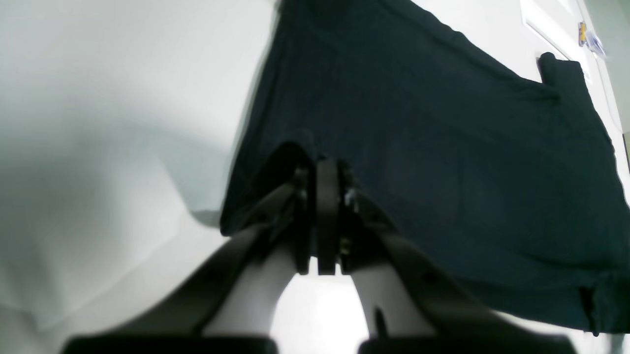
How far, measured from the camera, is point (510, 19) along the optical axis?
46.8 cm

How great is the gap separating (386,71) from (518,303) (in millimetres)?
299

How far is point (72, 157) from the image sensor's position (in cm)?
16.7

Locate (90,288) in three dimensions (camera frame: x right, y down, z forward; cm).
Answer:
(-13.7, 6.5, 15.7)

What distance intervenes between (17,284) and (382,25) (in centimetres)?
38.4

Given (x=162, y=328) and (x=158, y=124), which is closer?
(x=162, y=328)

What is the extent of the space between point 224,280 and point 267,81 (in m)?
0.21

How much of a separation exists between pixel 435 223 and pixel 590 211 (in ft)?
1.04

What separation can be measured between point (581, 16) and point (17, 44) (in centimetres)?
99.1

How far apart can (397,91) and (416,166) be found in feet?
0.29

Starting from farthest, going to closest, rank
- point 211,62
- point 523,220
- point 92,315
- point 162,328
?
1. point 523,220
2. point 211,62
3. point 92,315
4. point 162,328

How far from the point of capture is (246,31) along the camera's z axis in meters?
0.24

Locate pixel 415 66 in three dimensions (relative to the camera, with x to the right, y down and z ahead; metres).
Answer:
(0.118, -0.141, 0.330)

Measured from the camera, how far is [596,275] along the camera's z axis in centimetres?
36.9

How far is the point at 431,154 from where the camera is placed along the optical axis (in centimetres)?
30.4

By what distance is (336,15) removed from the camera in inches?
11.43

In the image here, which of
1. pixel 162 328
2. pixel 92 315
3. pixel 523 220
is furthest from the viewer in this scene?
pixel 523 220

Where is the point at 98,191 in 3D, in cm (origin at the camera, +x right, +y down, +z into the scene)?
(-14.1, 0.7, 16.8)

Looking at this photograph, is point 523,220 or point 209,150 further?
point 523,220

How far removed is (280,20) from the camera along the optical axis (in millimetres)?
259

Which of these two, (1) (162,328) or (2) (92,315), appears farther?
(2) (92,315)

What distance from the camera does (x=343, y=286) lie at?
22.0cm

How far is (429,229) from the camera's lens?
0.28 metres
